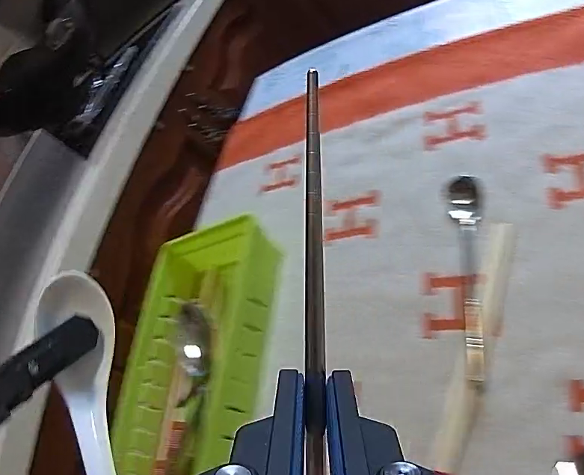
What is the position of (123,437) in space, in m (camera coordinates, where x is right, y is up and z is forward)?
(-0.140, -0.161, 0.332)

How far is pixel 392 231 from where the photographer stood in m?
0.323

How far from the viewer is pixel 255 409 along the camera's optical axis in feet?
1.021

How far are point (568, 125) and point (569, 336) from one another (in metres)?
0.152

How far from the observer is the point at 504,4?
38.1 centimetres

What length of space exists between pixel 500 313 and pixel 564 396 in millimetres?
64

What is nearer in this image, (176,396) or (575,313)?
(575,313)

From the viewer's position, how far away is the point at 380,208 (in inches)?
13.47

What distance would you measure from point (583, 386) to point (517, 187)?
138mm

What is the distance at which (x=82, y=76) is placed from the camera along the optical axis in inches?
31.09

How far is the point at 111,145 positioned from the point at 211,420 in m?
0.415

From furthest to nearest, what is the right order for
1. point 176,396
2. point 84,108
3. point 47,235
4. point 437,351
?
point 84,108, point 47,235, point 176,396, point 437,351

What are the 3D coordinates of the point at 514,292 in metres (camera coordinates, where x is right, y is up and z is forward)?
(0.128, -0.030, 0.241)

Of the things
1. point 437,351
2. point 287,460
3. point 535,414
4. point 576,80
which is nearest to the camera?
point 287,460

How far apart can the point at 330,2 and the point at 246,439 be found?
3.285ft

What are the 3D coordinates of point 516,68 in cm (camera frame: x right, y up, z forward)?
(18.1, 14.2, 32.5)

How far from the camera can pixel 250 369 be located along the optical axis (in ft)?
1.040

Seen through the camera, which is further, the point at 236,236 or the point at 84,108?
the point at 84,108

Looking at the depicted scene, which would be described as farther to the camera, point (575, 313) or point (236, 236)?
point (236, 236)

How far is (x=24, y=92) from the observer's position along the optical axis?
25.99 inches

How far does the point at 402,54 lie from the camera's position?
17.03 inches

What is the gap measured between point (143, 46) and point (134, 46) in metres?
0.086

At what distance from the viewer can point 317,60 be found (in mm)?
541
